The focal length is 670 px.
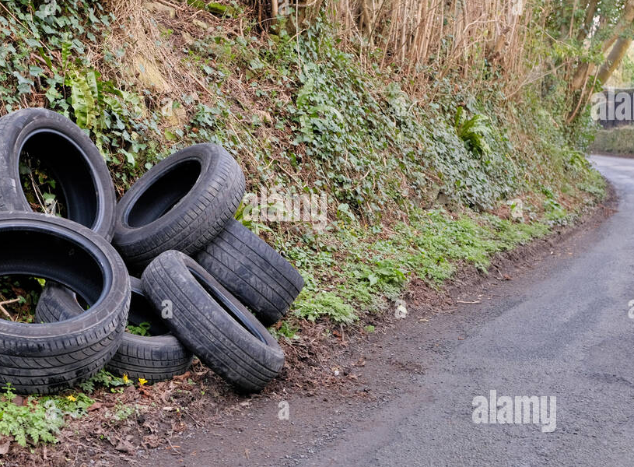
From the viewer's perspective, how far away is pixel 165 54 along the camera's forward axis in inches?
320

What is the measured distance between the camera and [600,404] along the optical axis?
469 centimetres

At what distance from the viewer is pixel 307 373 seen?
5273 millimetres

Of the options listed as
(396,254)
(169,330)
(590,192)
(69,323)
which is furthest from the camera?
(590,192)

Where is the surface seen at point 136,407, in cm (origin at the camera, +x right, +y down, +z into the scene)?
(-114, 110, 420)

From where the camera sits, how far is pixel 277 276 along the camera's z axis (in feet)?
18.6

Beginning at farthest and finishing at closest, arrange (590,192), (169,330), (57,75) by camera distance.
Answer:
1. (590,192)
2. (57,75)
3. (169,330)

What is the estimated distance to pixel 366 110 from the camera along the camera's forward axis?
36.3ft

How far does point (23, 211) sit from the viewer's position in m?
4.83

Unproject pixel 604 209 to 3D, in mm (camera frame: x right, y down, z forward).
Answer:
(6904, -563, 16586)

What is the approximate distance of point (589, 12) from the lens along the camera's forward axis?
827 inches

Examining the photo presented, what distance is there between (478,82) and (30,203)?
12.2 metres

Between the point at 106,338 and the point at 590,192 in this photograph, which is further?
the point at 590,192

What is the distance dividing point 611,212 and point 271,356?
44.3ft

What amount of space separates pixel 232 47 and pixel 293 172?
2.15m

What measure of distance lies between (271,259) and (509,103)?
1306 centimetres

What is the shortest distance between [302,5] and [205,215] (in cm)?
591

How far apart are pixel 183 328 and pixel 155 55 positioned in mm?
4307

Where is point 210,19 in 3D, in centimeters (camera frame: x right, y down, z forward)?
(-154, -307, 967)

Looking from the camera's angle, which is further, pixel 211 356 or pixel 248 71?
pixel 248 71

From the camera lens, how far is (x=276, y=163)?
8.54 metres

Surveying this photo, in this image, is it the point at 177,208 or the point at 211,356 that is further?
the point at 177,208

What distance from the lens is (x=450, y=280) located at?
816 centimetres
